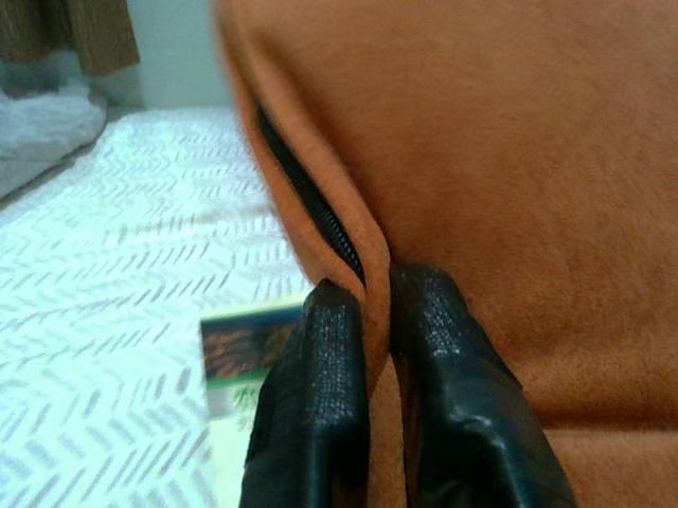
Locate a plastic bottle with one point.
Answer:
The camera can't see the plastic bottle from here.
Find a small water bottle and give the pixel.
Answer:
The camera can't see the small water bottle from here.
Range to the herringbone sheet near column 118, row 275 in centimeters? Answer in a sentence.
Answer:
From where the picture was taken, the herringbone sheet near column 118, row 275 is about 52.5 centimetres away.
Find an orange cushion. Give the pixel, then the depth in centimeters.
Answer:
column 499, row 159, 9.7 centimetres
